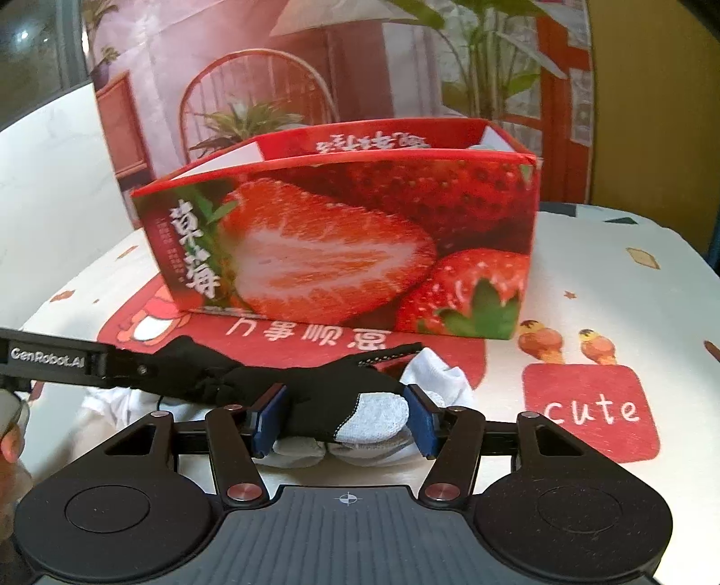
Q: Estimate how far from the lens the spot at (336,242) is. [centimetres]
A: 21
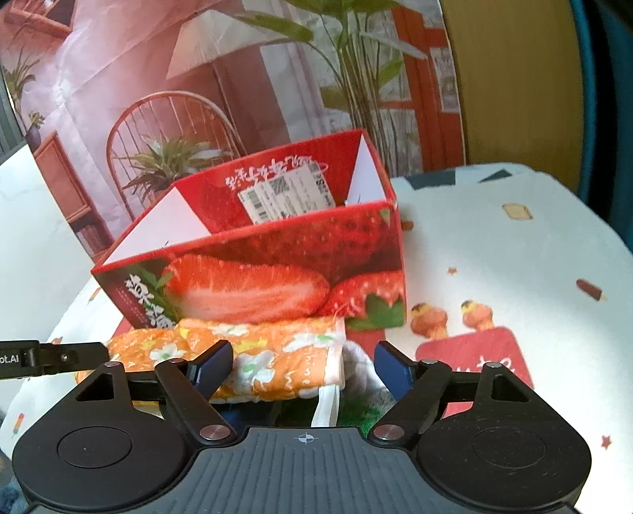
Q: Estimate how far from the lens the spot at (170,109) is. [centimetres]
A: 56
